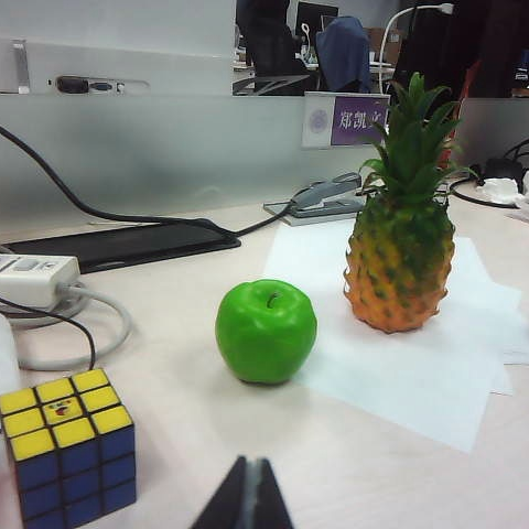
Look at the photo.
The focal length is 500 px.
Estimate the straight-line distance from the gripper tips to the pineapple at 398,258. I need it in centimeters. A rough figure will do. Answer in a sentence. The Euclidean distance from the gripper fingertips to the pineapple at 398,258 is 36 cm.
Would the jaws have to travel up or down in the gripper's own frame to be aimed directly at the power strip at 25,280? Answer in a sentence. To aim directly at the power strip at 25,280, the end effector must shift, in its own frame, down.
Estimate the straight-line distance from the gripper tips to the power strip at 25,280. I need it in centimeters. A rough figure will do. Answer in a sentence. The Euclidean distance from the gripper fingertips to the power strip at 25,280 is 40 cm.
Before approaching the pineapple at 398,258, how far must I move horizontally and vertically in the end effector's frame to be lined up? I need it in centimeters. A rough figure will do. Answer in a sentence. The alignment correction needed for the pineapple at 398,258 in the end effector's frame is 9 cm to the right and 13 cm down.
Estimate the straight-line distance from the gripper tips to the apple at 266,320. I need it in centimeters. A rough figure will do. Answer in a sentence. The Euclidean distance from the gripper fingertips to the apple at 266,320 is 27 cm.
